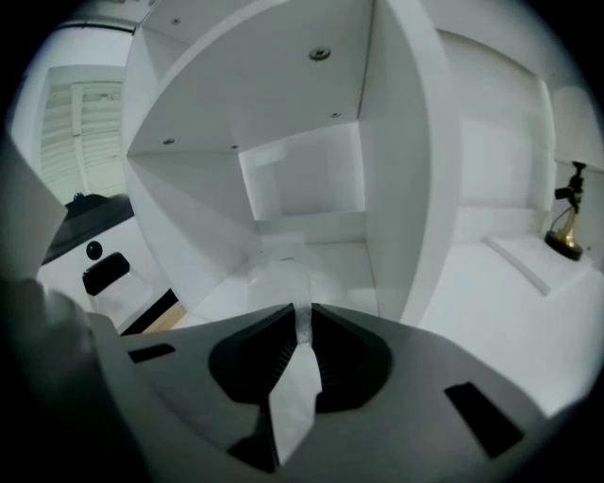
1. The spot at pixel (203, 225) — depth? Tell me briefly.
Approximately 21.1 centimeters.
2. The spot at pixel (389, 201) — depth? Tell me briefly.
Approximately 10.4 centimeters.
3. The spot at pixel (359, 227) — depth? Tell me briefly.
Approximately 28.5 centimeters.
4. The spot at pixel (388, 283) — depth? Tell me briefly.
Approximately 11.3 centimeters.
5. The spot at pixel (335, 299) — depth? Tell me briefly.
Approximately 17.0 centimeters.
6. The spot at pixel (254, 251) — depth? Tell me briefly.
Approximately 34.0 centimeters.
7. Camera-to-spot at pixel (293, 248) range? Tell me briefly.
It's about 32.1 centimeters away.
